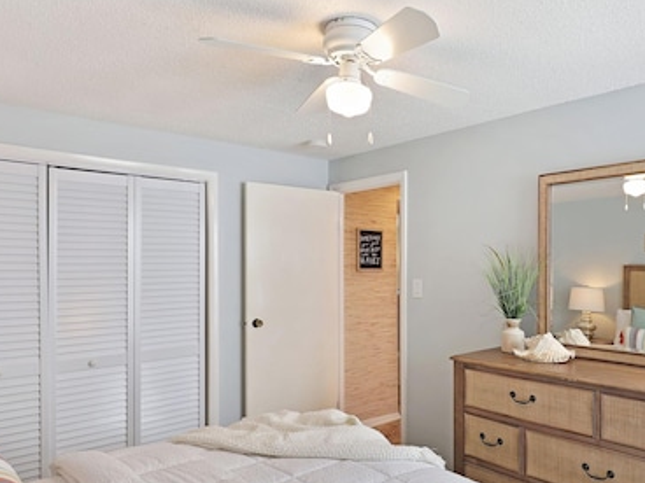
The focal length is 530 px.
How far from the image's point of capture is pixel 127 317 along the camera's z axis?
3.49m

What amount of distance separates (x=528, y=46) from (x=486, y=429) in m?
1.76

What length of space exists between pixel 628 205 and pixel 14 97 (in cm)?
318

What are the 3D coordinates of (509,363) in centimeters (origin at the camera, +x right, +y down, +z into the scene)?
(91, 59, 245)

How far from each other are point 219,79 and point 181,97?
39 cm

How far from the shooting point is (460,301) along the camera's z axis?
3.31 m

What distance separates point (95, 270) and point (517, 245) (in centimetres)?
251

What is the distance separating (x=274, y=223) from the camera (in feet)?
13.1

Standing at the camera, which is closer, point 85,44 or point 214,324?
point 85,44

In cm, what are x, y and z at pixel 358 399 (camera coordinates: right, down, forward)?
(33, 137, 451)

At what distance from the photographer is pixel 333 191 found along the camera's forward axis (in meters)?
4.31

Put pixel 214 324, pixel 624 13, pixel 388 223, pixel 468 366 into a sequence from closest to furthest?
1. pixel 624 13
2. pixel 468 366
3. pixel 214 324
4. pixel 388 223

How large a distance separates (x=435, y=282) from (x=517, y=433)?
1311 millimetres

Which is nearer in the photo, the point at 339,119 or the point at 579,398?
the point at 579,398

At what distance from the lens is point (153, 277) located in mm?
3597

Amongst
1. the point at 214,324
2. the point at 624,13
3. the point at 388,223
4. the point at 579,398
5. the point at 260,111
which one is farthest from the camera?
the point at 388,223

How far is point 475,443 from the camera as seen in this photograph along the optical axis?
8.34 ft

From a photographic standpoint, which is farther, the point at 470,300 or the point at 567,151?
the point at 470,300

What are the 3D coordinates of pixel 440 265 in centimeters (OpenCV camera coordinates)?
(80, 16, 345)

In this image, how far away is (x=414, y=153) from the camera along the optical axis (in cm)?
366

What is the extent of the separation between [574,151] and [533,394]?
1.32m

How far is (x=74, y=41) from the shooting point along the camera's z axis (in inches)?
89.7

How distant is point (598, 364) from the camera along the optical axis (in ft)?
7.83
